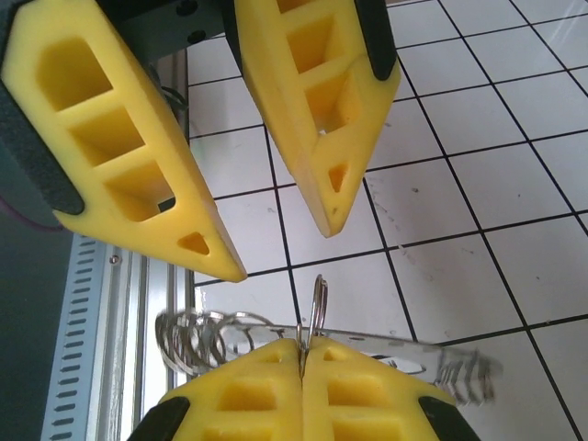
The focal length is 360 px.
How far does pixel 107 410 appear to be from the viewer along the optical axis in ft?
1.039

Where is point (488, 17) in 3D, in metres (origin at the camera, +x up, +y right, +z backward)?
(0.307, 0.289, -0.534)

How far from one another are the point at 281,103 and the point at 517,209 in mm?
388

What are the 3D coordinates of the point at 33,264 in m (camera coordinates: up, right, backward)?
(-0.043, -0.284, -0.393)

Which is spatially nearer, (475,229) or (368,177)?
(475,229)

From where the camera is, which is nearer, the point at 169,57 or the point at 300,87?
the point at 300,87

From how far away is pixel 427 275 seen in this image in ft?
1.159

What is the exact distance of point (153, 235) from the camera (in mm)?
74

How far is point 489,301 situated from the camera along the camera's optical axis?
33.7 centimetres

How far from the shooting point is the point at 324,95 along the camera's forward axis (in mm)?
79

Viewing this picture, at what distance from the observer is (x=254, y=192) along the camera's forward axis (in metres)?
0.415

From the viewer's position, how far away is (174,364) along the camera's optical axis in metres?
0.325

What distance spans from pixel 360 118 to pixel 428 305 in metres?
0.302

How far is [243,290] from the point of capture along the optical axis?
36.0 centimetres

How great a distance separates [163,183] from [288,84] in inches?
1.39

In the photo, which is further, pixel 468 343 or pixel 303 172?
pixel 468 343

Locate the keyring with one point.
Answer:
(319, 308)

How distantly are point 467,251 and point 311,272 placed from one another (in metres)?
0.157
